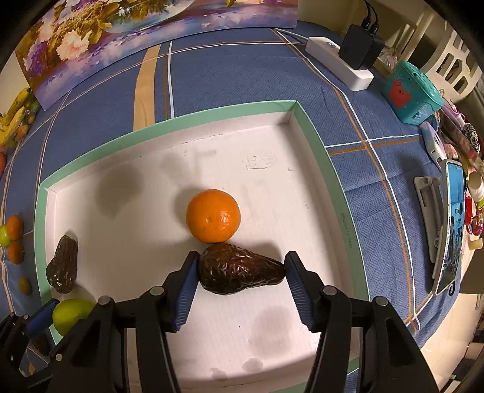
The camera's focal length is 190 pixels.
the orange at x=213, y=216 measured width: 3.5 cm
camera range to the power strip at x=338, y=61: 17.3 cm
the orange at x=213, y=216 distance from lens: 10.9 cm
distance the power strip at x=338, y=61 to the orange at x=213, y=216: 26.9 cm
